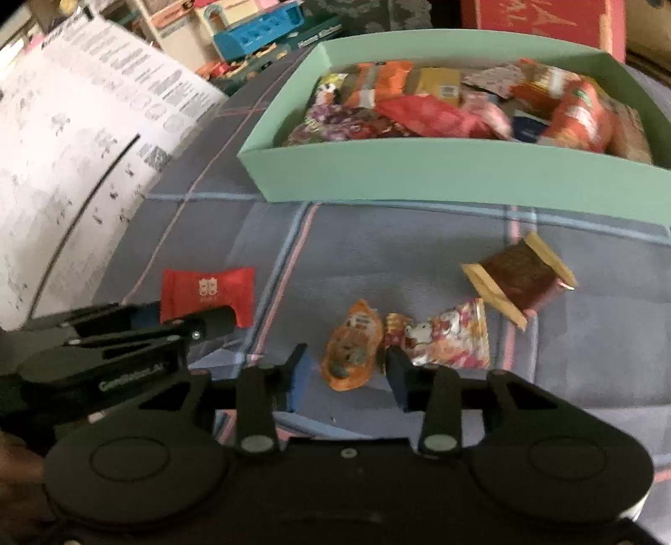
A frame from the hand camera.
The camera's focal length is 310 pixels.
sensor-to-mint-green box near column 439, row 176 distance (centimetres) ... 19.7
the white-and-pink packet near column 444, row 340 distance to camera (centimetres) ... 15.5
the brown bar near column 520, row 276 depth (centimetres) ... 17.0
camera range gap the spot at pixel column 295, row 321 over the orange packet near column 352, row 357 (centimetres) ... 6.3
